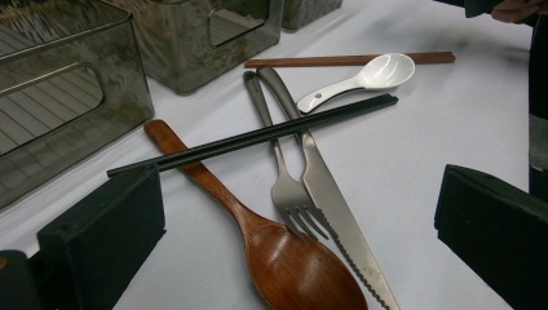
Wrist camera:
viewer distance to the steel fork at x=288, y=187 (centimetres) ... 18.2
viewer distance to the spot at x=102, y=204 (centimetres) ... 6.2
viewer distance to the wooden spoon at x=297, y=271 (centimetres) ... 13.8
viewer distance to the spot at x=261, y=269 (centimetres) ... 13.7
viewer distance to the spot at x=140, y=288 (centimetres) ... 13.5
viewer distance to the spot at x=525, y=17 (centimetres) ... 30.9
